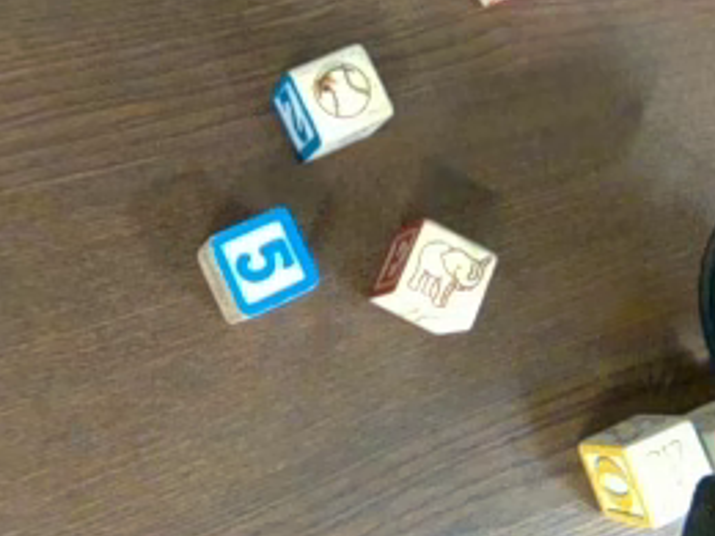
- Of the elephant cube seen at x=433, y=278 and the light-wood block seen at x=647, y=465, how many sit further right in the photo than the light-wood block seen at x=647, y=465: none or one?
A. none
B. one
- A
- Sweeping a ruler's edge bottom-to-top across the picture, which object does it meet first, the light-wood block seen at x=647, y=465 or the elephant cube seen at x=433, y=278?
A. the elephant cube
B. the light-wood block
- B
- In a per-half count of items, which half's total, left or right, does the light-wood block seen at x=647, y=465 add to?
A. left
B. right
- B
